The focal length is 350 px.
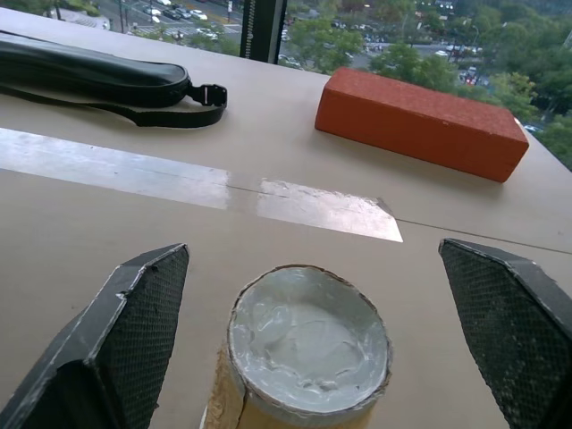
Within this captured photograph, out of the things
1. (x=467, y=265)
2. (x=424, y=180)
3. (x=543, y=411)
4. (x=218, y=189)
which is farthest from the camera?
(x=424, y=180)

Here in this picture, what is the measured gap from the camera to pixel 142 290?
72mm

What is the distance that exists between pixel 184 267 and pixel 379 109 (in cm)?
34.6

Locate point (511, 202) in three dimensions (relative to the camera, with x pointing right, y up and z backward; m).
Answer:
(0.235, 0.015, -0.356)

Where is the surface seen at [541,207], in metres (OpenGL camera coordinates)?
(0.265, 0.009, -0.356)

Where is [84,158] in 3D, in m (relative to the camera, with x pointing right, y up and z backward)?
(-0.167, 0.049, -0.295)

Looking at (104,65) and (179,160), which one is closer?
(179,160)

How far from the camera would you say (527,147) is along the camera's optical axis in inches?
14.52

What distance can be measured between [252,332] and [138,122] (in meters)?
0.332

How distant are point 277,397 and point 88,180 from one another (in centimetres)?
25.9

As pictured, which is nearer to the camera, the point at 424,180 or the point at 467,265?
the point at 467,265

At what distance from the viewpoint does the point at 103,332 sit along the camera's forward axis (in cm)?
6.0

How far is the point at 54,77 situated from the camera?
36.0cm

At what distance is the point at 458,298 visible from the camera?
92 millimetres

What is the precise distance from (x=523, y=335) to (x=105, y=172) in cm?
29.5

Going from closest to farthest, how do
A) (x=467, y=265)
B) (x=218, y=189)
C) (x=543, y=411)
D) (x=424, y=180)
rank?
(x=543, y=411) → (x=467, y=265) → (x=218, y=189) → (x=424, y=180)

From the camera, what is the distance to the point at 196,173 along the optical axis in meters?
0.305

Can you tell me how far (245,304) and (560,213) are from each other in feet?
1.299

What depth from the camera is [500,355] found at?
73mm

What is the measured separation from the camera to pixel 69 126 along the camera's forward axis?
335 millimetres

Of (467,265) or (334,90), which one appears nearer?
(467,265)

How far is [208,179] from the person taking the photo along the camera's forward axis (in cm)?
30.2

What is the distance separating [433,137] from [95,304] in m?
0.396
